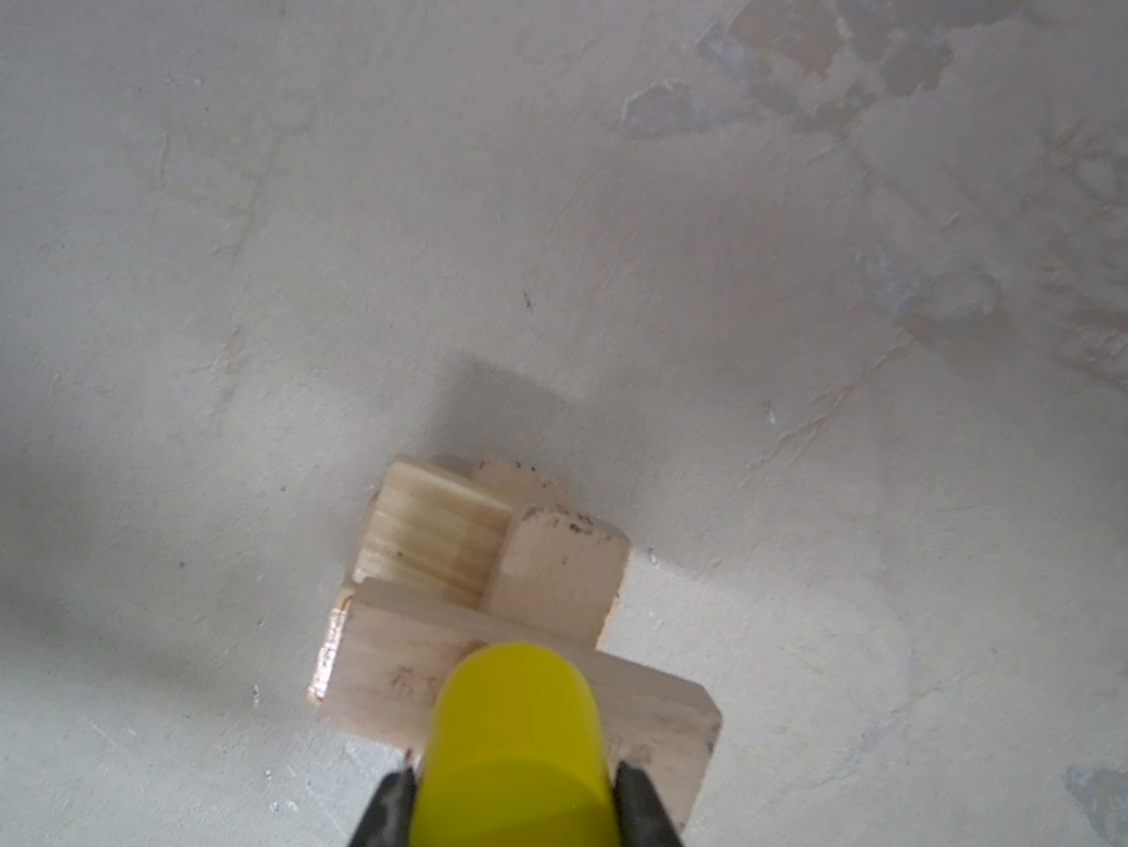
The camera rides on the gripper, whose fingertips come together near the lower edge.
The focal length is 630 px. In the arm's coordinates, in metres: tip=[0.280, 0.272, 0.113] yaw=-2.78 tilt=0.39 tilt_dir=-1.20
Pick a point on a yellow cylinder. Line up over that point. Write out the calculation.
Yellow cylinder: at (511, 827)
Going straight down, the gripper lands at: (504, 819)
Offset right in the picture ≈ 0.001 m
Offset up in the picture ≈ 0.005 m
Picture right, in the arm's axes = (cos(yaw), sin(yaw)) = (cos(-2.78), sin(-2.78)) = (-0.935, -0.354)
Picture up, in the arm's axes = (-sin(yaw), cos(yaw)) = (0.354, -0.935)
Move = offset right * picture right + offset up * picture up = 0.001 * (-0.935, -0.354) + 0.005 * (0.354, -0.935) = (0.001, -0.005) m
New position = tip + move = (0.280, 0.272) + (0.001, -0.005) = (0.281, 0.267) m
Length of the move = sqrt(0.001^2 + (-0.005)^2) = 0.005 m
Already lined up (within 0.02 m)? 0.005 < 0.02, so yes
